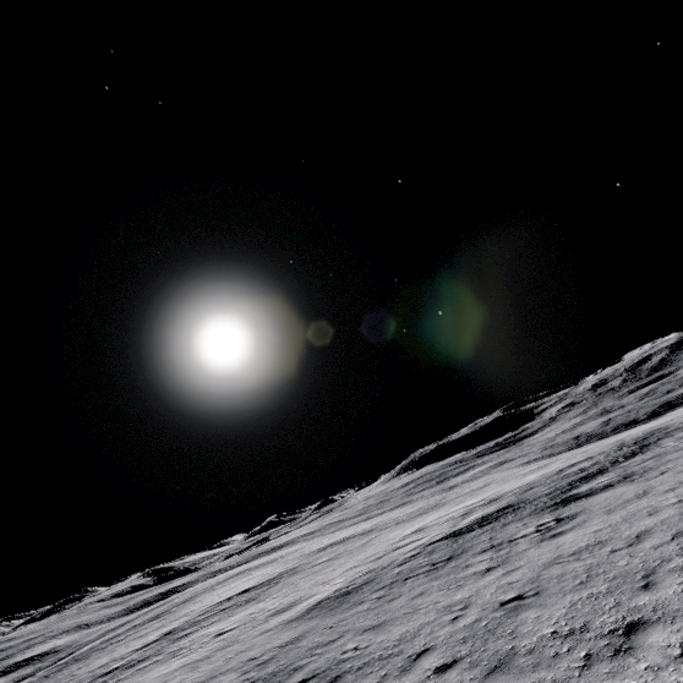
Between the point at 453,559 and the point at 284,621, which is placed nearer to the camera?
the point at 453,559

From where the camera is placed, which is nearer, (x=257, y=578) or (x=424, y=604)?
(x=424, y=604)

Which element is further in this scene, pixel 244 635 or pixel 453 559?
pixel 244 635

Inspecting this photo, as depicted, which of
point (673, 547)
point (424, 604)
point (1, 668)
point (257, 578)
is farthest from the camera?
point (1, 668)

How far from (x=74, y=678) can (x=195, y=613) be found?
26.1ft

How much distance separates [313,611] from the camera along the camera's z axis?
15.9m

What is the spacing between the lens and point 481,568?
11919mm

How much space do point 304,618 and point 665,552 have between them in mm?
12748

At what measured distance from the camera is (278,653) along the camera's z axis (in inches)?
495

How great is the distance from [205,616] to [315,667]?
22566 mm

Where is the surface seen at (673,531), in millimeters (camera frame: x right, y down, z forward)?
(7326, 4222, 8656)

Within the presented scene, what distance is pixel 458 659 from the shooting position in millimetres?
7471

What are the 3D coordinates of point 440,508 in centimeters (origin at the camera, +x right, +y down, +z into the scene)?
(763, 1299, 3045)

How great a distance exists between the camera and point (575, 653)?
6138 mm

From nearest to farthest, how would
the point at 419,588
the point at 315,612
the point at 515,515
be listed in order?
the point at 419,588 → the point at 315,612 → the point at 515,515

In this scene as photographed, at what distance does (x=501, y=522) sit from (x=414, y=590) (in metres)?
6.21

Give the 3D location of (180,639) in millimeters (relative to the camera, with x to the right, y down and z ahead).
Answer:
(-9332, 17398, 23297)

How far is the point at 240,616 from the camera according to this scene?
22048 mm

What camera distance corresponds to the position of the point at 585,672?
5.63 metres

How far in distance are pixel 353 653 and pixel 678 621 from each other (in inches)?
284

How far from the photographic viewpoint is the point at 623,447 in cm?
2270

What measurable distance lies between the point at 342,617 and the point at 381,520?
29.2m

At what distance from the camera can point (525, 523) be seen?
586 inches
